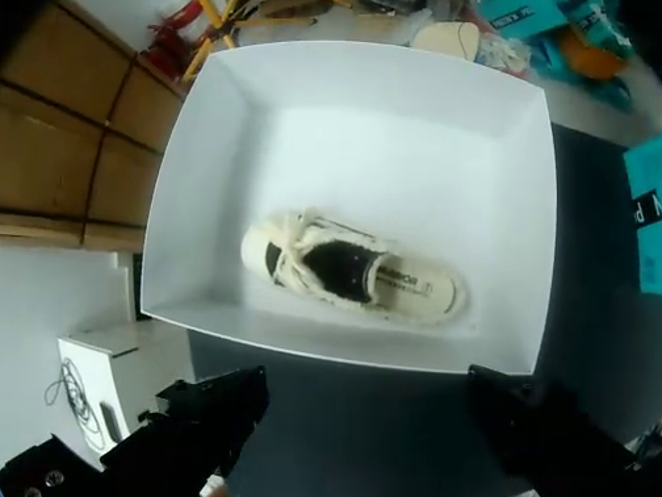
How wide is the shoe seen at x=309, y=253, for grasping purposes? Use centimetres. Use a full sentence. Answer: The shoe seen at x=309, y=253 measures 7.7 centimetres across.
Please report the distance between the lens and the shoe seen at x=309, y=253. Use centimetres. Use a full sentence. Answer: The shoe seen at x=309, y=253 appears at a camera distance of 27.2 centimetres.
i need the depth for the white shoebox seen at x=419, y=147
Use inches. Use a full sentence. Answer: The estimated depth of the white shoebox seen at x=419, y=147 from the camera is 13.4 inches.
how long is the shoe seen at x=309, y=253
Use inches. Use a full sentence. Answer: The span of the shoe seen at x=309, y=253 along its longest direction is 10.1 inches.
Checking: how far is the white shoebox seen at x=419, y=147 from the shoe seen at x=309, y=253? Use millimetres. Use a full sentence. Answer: Taking depth into account, the white shoebox seen at x=419, y=147 and the shoe seen at x=309, y=253 are 207 millimetres apart.
